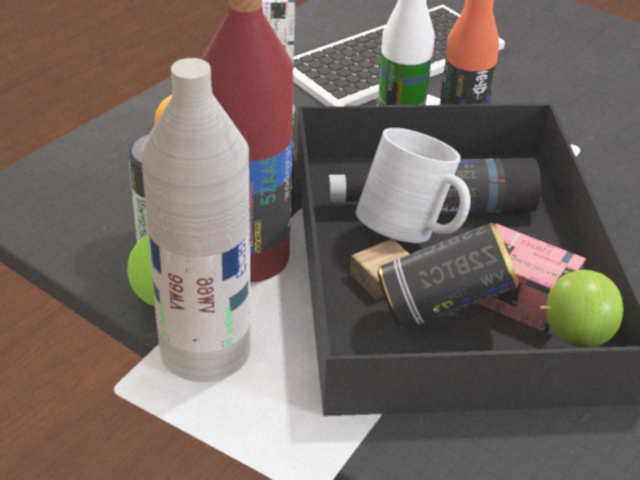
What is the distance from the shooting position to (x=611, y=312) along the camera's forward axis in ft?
3.033

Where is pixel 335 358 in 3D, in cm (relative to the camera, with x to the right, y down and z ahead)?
(1.3, 10.2, 89.2)

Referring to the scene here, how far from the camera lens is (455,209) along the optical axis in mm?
1142

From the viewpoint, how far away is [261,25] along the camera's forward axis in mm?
916

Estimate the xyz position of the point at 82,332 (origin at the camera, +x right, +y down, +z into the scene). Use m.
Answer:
(-0.527, 0.205, 2.291)

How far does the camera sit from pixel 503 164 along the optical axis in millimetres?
1141

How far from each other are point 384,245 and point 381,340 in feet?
0.374

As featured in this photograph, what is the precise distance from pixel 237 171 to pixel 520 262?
33.2cm

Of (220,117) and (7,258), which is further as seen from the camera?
(7,258)

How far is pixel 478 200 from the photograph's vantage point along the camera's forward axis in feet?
3.720

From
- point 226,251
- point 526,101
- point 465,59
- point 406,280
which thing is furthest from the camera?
point 526,101

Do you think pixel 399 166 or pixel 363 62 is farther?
pixel 363 62

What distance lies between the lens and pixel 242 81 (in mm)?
920

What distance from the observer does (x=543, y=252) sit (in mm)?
1030

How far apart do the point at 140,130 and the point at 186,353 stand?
425mm

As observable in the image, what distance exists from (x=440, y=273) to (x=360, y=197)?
0.206 m

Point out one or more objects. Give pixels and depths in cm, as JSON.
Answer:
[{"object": "mug", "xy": [411, 187], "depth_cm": 103.8}]

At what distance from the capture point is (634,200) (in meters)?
1.205
